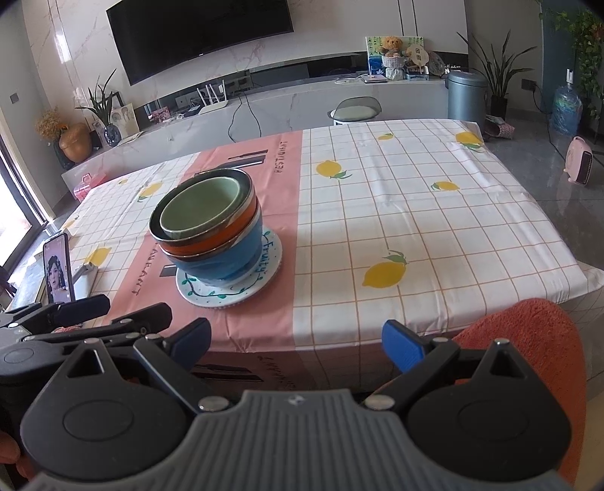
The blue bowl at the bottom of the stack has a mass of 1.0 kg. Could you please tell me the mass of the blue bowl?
The blue bowl has a mass of 1.0 kg.

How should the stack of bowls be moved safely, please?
Please lift the bowls one at a time from the top, holding each gently by its rim so the stack doesn't topple.

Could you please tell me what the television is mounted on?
The television is on the marble-patterned wall at the back of the room.

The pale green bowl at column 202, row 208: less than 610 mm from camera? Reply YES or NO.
YES

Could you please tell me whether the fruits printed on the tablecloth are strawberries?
No, they are lemons.

